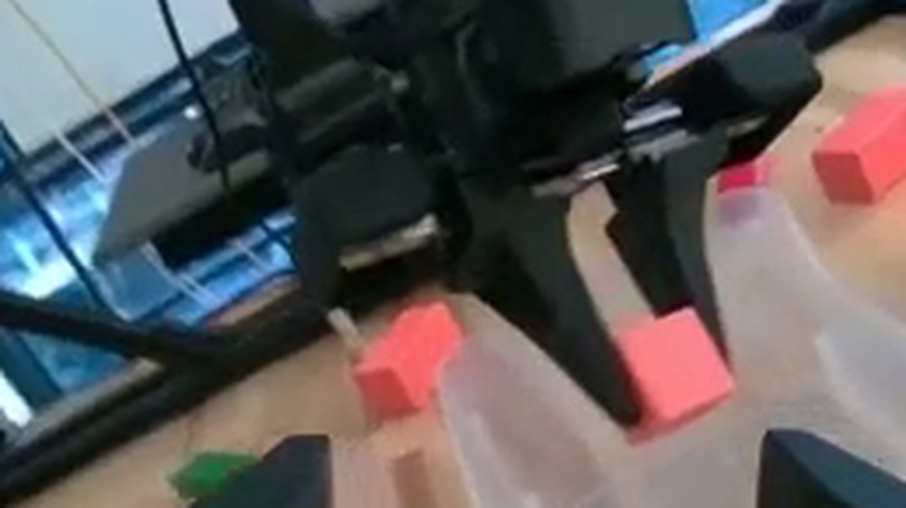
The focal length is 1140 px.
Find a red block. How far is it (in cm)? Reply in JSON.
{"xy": [886, 138], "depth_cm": 54.0}
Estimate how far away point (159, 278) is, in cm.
111.5
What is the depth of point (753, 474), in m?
0.407
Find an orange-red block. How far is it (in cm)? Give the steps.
Position in the image: (397, 373)
Opposite edges: (368, 407), (454, 320)
Span in the image = sqrt((454 - 368)^2 + (407 - 320)^2) = 122 px
Actual span: about 6.7 cm
Distance from the camera = focal length * actual span / span in the image = 1140 * 6.7 / 122 = 62.6 cm
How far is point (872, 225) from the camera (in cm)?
52.0
